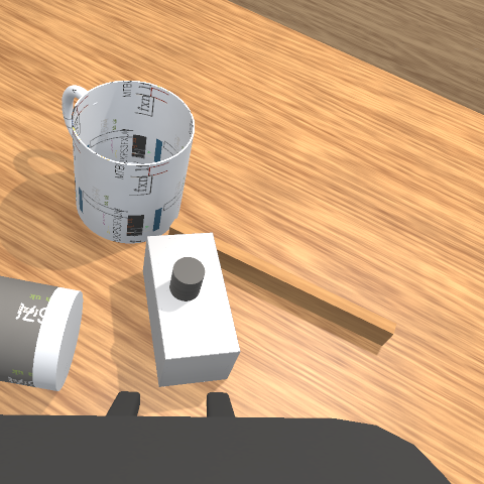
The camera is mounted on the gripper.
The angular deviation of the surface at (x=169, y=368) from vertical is 0°.
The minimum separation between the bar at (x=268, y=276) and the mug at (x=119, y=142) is 0.005 m.
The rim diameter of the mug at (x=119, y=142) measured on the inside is 0.093 m.
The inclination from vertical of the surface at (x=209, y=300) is 90°.
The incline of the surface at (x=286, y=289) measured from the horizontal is 89°.
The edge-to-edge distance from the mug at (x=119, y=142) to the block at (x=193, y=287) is 0.029 m.
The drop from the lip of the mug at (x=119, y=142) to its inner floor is 0.096 m.
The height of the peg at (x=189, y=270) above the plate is 0.024 m.
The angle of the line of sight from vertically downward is 38°.
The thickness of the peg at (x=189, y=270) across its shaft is 0.023 m.
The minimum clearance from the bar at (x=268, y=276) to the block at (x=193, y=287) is 0.007 m.
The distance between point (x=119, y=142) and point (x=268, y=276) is 0.185 m.
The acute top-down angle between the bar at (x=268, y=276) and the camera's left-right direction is 23°.
